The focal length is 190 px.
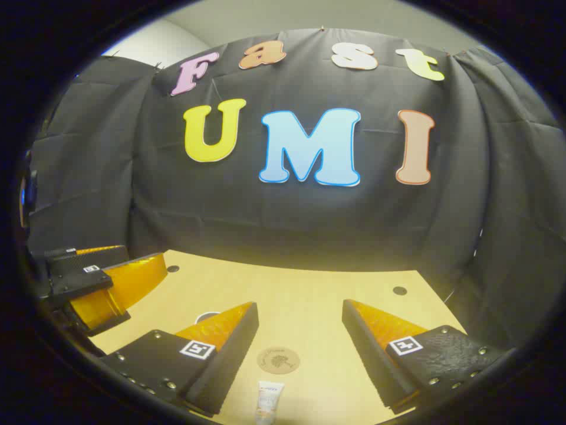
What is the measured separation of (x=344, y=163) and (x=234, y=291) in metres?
0.612

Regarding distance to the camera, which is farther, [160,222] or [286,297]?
[160,222]

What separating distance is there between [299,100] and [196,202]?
65.7cm

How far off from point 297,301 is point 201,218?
1.901 feet

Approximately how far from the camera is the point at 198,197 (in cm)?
79.4

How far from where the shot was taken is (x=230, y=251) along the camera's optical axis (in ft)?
2.691

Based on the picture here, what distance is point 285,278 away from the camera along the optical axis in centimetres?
63.5

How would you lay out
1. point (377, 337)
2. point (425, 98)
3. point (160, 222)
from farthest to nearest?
point (160, 222) > point (425, 98) > point (377, 337)

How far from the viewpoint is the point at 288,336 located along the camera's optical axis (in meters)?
0.360

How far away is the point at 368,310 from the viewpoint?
111 mm

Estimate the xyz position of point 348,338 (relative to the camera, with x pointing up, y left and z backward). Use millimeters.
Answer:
(-338, -146, -336)

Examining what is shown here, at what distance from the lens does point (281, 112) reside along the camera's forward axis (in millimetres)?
631

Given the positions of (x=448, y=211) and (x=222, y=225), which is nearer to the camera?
(x=448, y=211)

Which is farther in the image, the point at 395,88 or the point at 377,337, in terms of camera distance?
the point at 395,88

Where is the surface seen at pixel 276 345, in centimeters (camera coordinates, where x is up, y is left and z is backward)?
(-33.6, 2.3, -33.0)

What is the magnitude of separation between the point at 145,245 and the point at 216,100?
3.312 ft

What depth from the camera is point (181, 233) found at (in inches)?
34.01

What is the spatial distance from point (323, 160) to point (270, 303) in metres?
0.557

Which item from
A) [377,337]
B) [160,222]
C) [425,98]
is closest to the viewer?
[377,337]

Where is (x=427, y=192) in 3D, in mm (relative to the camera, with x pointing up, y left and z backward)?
(94, -548, -568)

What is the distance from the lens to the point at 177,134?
2.448 feet

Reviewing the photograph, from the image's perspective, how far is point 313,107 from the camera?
23.73 inches

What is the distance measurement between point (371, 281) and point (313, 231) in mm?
303
